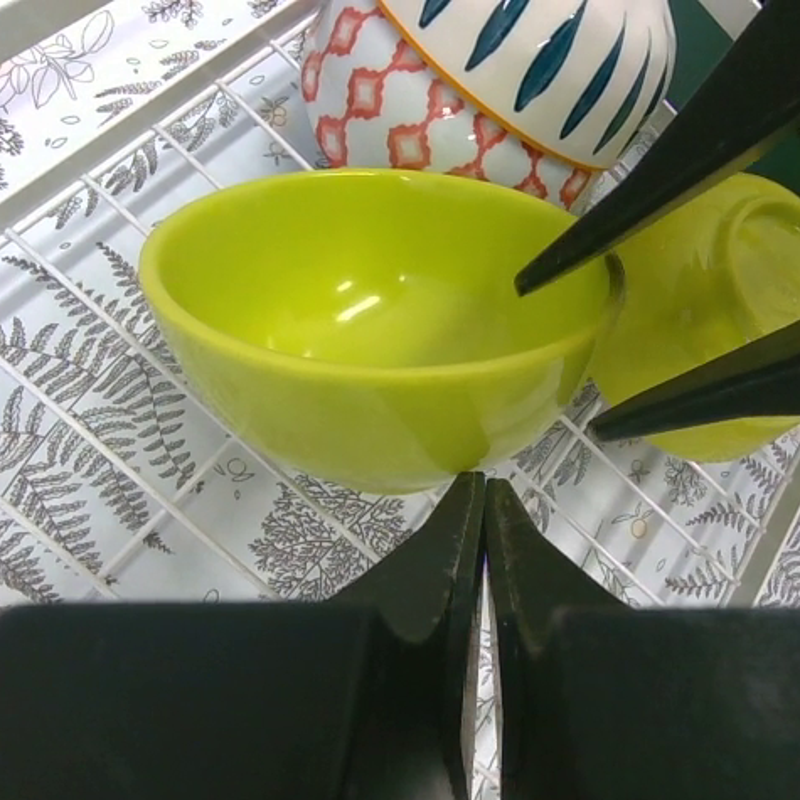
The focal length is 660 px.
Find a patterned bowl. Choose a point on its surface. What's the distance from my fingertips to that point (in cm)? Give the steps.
Where the fingertips would meet: pixel (484, 490), depth ≈ 14.9 cm
Patterned bowl: pixel (516, 93), depth ≈ 18.7 cm
Forward = object depth − fingertip depth = 18.7 − 14.9 = 3.8 cm
Right of the fingertips ≈ 0.9 cm
Down from the fingertips ≈ -10.8 cm
Straight-line distance = √(forward² + right² + down²) = √(3.8² + 0.9² + (-10.8)²) = 11.5 cm
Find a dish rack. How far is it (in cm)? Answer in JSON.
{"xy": [157, 512], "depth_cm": 22.0}
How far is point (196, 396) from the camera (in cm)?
23.2
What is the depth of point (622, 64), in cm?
18.9
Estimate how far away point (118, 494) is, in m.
0.217
